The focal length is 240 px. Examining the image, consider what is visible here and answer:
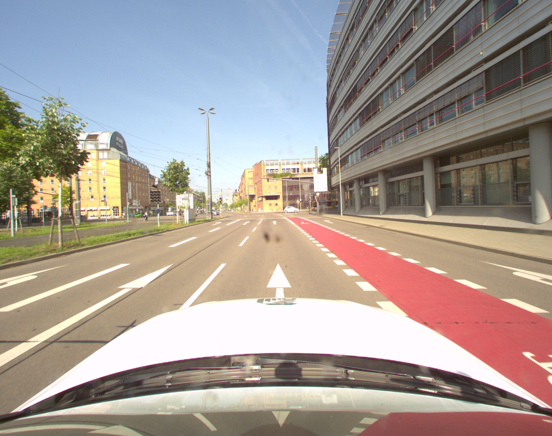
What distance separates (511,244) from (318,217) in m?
23.1

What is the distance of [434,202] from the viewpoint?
1538 cm

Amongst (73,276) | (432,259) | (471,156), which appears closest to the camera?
(73,276)

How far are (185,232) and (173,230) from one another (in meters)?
2.08

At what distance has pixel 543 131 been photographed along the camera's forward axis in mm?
9354

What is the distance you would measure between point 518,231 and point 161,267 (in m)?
13.9

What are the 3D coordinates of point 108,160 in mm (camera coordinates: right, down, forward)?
(-54836, -18547, 77299)

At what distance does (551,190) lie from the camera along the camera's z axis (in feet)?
30.9

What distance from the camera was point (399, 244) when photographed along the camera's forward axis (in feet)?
30.8

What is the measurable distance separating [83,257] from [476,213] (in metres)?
17.3

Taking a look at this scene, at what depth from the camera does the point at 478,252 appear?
25.5ft

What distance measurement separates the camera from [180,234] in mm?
14065

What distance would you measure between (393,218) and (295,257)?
49.0 feet

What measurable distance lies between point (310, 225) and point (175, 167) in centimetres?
1267

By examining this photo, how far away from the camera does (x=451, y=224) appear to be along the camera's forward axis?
1378 centimetres

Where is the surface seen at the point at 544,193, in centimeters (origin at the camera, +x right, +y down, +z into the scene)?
(1047, -97, 945)

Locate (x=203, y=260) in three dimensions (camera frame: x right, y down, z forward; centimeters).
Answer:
(-212, 121, 700)

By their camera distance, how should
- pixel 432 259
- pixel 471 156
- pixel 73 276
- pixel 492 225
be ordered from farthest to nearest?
pixel 471 156 → pixel 492 225 → pixel 432 259 → pixel 73 276

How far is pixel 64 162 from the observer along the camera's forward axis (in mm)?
8819

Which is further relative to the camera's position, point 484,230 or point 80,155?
point 484,230

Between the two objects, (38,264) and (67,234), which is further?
(67,234)

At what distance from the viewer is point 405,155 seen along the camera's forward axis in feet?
54.7

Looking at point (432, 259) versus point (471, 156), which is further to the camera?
point (471, 156)
